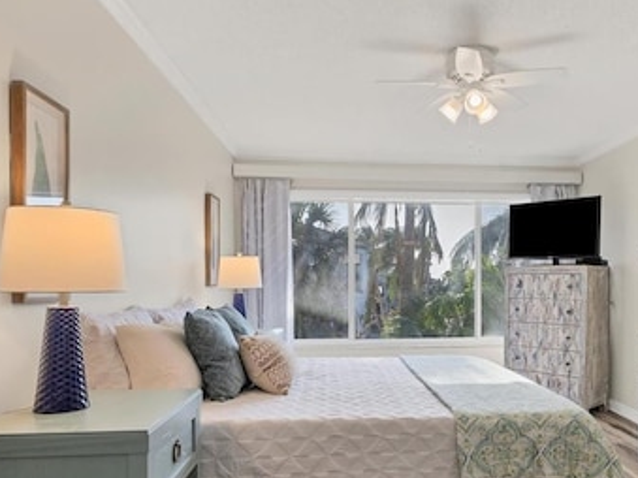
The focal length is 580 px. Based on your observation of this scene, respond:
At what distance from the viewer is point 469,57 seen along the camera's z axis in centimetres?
304

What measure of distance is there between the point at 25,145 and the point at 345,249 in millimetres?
4522

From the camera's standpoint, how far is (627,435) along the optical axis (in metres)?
4.16

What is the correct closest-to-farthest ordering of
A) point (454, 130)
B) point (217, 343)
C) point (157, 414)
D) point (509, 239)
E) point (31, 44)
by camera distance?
point (157, 414) → point (31, 44) → point (217, 343) → point (454, 130) → point (509, 239)

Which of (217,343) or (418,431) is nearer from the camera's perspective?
(418,431)

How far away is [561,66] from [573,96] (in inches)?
24.4

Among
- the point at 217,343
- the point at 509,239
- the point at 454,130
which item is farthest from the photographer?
the point at 509,239

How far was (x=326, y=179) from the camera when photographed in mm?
6239

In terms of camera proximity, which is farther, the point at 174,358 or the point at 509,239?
the point at 509,239

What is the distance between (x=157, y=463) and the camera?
1.64 meters

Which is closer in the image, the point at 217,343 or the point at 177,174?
the point at 217,343

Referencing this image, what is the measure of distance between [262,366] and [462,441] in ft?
3.47

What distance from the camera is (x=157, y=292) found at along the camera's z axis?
3.48 meters

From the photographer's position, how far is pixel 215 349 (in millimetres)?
2699

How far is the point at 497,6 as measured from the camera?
2.68 m

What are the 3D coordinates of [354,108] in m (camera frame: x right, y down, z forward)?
(0.28, -0.94, 4.35)

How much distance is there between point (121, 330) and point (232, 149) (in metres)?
3.64

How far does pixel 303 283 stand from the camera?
6386 mm

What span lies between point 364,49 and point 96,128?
1.44 meters

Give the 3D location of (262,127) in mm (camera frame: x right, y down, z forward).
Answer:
(-432, -905, 5035)

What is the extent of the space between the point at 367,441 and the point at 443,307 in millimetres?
4142

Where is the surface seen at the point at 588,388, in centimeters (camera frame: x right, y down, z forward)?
(240, 133, 479)

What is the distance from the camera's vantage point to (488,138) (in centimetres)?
507
